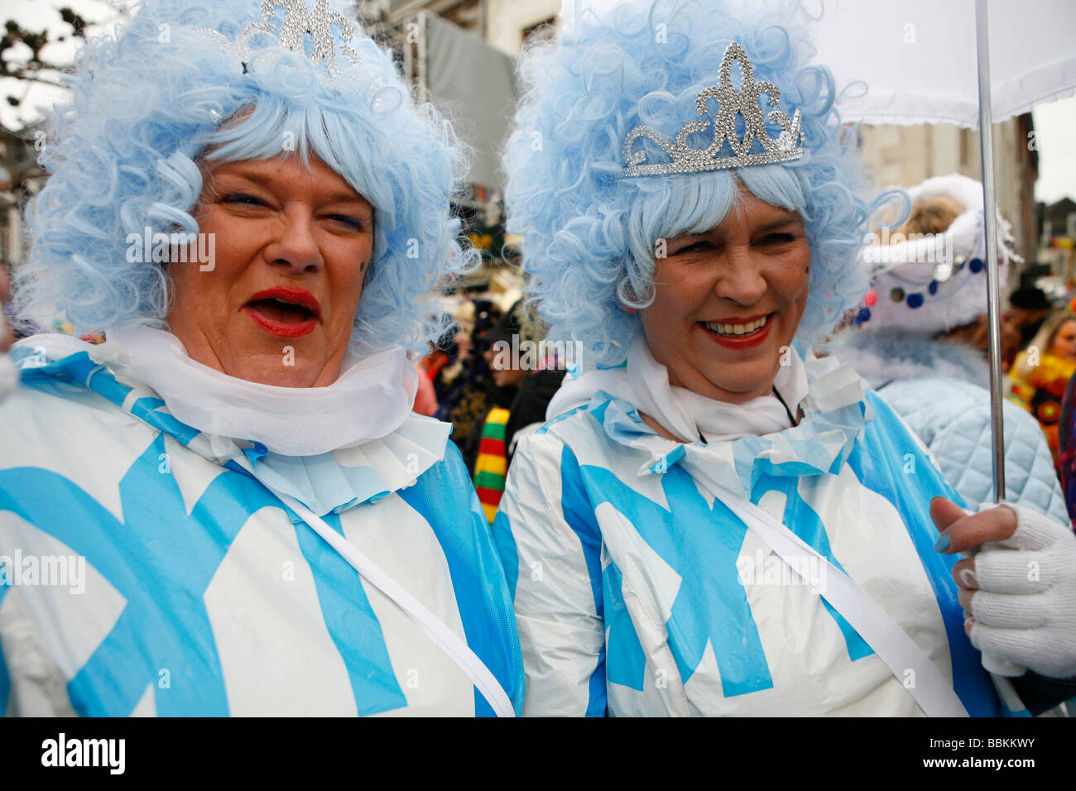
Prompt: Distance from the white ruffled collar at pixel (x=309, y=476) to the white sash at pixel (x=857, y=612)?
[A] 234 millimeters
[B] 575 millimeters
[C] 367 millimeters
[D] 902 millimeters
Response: B

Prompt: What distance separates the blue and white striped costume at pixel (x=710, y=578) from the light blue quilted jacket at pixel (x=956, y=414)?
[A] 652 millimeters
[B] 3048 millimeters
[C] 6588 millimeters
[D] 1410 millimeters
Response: A

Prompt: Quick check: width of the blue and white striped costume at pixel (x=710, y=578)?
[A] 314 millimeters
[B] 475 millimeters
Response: B

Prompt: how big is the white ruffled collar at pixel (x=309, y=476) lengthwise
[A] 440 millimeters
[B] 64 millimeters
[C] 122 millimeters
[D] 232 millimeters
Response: A

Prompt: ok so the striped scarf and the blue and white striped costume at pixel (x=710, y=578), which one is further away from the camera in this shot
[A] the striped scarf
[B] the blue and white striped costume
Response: A

